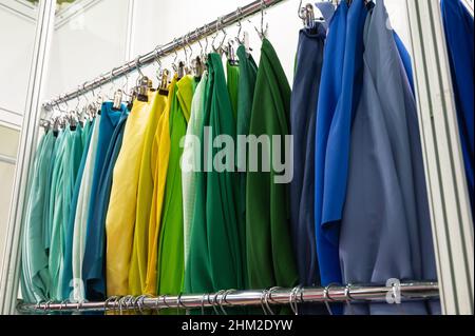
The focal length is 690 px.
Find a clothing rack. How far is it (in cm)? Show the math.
Location: (254, 298)
Opposite edges: (17, 308), (438, 289)
Size in the image = sqrt((438 - 17)**2 + (308 - 289)**2) = 421 px
Actual size ~ 113.1 cm
Distance from the camera = focal length * actual size / size in the image = 690 * 113.1 / 421 = 185.4 cm
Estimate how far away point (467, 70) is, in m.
1.606
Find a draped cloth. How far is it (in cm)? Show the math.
Location: (265, 186)
Opposite edges: (269, 43), (269, 285)
Size in the image = 285 - 43 = 242 px
Actual size ~ 68.9 cm
Distance from the camera = focal length * actual size / size in the image = 690 * 68.9 / 242 = 196.5 cm
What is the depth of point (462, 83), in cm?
160.2
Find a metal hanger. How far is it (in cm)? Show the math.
Location: (217, 34)
Opposite edges: (217, 53), (221, 17)
Size in the image = sqrt((221 - 217)**2 + (53 - 17)**2) = 36 px
Actual size ~ 12.7 cm
Distance from the camera = focal length * actual size / size in the image = 690 * 12.7 / 36 = 243.4 cm
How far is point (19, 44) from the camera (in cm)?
312.4
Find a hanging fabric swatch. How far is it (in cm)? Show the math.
Location: (306, 150)
Opposite edges: (302, 284), (308, 30)
Size in the image = sqrt((308 - 302)**2 + (284 - 30)**2) = 254 px
Actual size ~ 73.4 cm
Distance from the camera = focal length * actual size / size in the image = 690 * 73.4 / 254 = 199.4 cm
